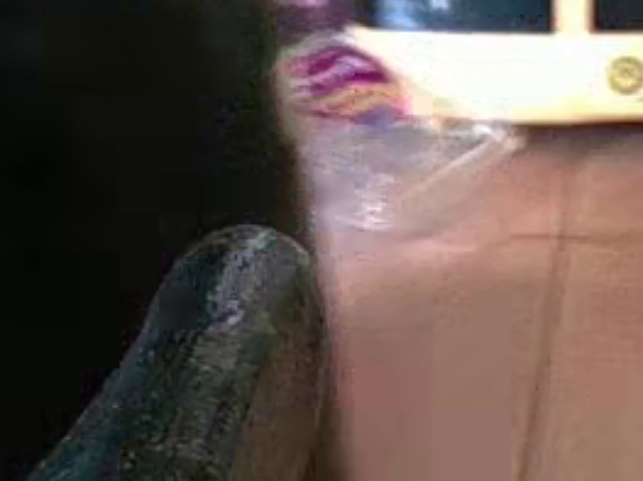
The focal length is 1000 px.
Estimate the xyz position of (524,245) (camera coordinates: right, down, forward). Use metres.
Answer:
(0.084, 0.002, 0.402)

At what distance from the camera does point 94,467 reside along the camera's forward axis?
69mm

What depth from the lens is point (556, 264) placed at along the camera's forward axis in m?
0.39

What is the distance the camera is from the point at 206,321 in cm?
8.3

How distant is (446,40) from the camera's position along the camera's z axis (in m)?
0.47

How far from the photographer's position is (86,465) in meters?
0.07

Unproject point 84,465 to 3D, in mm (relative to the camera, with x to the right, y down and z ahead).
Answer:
(-16, 15, 69)

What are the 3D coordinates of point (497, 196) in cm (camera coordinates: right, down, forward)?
(8.0, -2.0, 44.5)

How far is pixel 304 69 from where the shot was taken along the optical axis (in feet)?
1.47

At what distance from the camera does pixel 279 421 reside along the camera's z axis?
8.5 cm

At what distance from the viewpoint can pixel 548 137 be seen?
1.634ft

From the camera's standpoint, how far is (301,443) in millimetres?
95
